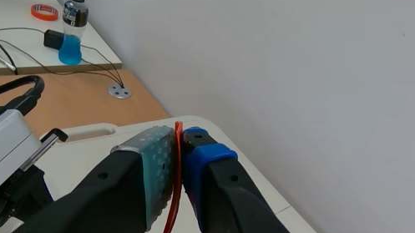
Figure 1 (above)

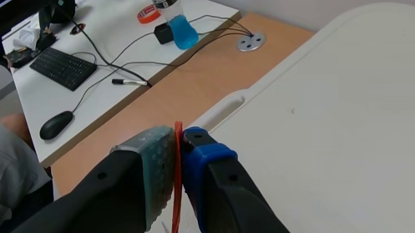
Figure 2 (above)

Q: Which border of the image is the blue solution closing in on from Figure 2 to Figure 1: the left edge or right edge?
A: left edge
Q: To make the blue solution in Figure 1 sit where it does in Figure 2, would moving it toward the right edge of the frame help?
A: yes
